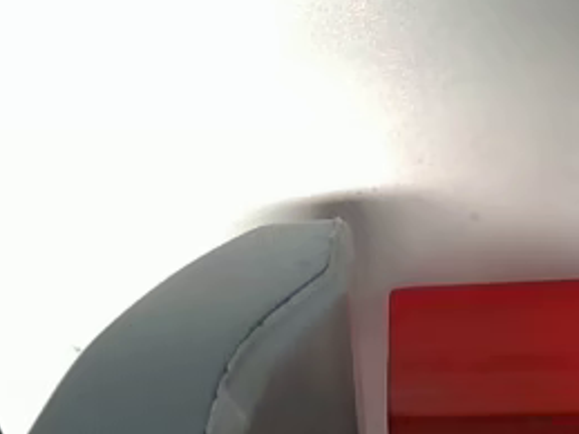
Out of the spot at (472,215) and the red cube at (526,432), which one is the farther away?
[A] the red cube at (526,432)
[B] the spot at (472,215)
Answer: [B]
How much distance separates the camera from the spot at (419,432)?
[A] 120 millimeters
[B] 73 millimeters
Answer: [A]
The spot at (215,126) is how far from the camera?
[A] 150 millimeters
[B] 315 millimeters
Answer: [A]
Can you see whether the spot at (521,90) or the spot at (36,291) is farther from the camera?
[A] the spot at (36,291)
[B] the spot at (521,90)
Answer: [A]
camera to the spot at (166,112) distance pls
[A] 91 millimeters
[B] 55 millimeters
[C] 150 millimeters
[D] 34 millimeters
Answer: [C]
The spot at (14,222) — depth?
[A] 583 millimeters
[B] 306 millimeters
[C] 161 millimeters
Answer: [C]
